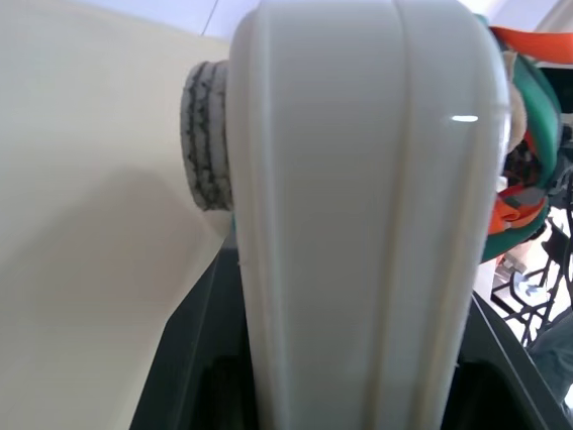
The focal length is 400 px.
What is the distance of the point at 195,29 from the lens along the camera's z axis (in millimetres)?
648

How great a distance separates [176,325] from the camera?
64mm

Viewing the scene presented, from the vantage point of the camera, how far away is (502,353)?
0.206 ft

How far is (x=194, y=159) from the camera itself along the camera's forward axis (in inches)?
2.49

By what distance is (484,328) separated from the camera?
2.62 inches

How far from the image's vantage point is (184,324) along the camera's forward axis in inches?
2.51

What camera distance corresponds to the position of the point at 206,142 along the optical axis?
0.06 m

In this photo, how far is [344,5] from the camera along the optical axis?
59 millimetres

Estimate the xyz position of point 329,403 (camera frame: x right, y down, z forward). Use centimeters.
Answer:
(0.6, 2.8, 5.9)

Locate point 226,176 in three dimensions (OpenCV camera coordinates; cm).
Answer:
(-0.9, -0.6, 6.3)

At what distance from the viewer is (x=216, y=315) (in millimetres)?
64

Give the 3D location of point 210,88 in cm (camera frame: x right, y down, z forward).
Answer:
(-1.2, -2.0, 6.2)
